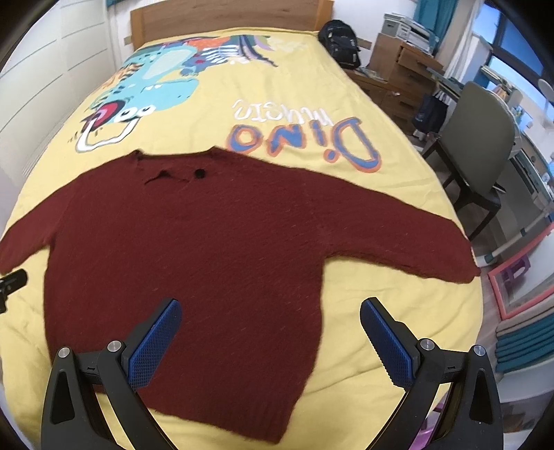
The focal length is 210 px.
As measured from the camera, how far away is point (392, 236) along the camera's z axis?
0.330 meters

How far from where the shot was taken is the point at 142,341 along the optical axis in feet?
0.220

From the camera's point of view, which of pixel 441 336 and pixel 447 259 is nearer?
pixel 441 336

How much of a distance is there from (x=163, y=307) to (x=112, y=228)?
0.301m

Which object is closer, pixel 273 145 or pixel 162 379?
pixel 162 379

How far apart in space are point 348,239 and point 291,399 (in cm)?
24.2

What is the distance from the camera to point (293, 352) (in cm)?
23.8

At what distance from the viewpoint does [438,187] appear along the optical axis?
0.438 m

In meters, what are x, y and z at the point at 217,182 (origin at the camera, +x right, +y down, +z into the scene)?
(-0.094, -0.093, 0.349)

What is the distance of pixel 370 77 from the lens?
1158 mm

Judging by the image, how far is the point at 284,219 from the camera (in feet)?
1.043

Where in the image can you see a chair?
[485,145]

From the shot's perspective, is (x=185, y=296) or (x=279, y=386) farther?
(x=185, y=296)

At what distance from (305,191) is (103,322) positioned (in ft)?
1.273

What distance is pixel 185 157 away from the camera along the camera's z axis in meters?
0.373

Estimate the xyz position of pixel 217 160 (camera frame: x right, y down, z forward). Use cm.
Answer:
(-10.2, -14.4, 37.2)

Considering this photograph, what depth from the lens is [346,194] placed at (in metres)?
0.357

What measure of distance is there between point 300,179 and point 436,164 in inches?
67.68
